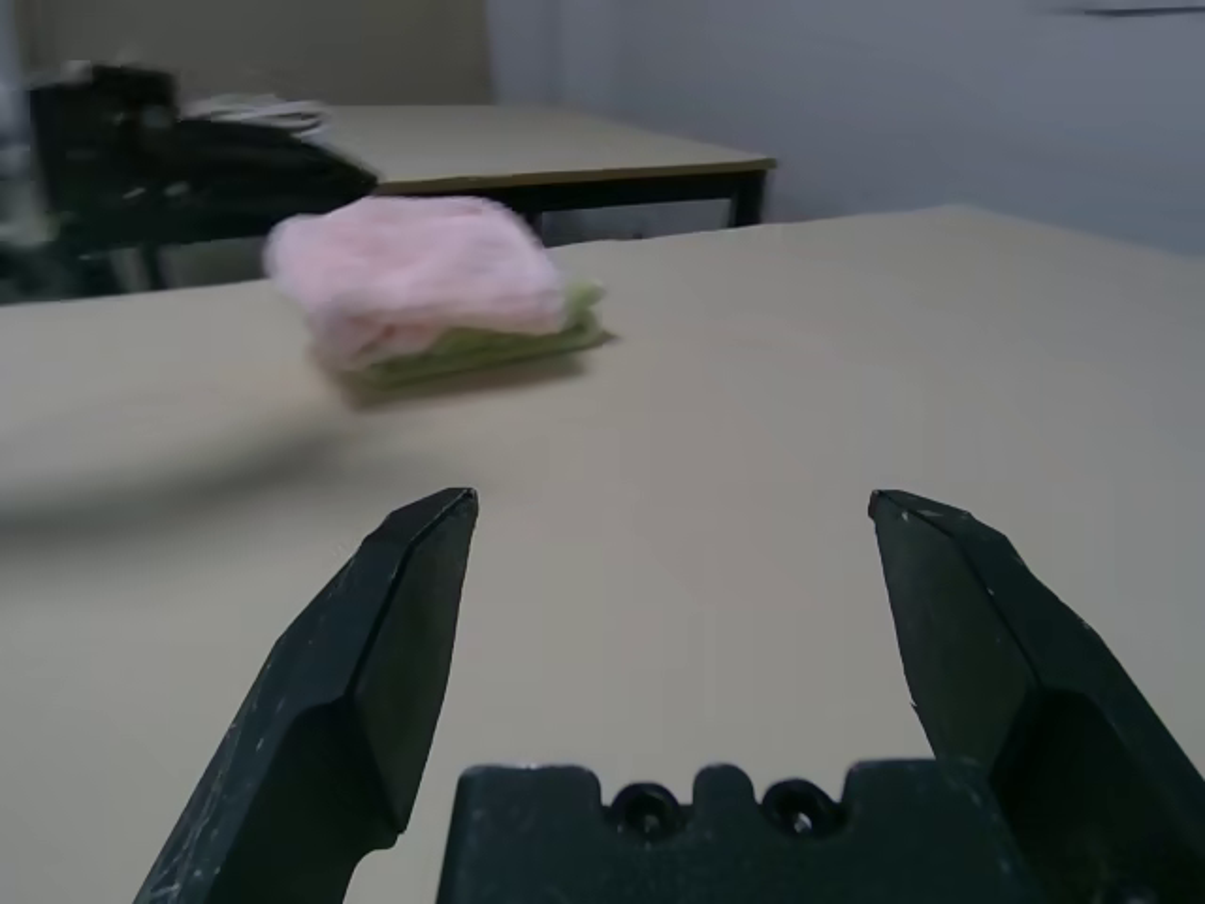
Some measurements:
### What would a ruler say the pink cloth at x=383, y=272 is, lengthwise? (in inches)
6.3in

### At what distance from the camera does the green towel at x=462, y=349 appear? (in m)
0.486m

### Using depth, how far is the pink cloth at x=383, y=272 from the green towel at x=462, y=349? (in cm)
7.5cm

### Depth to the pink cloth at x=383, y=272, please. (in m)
0.434m

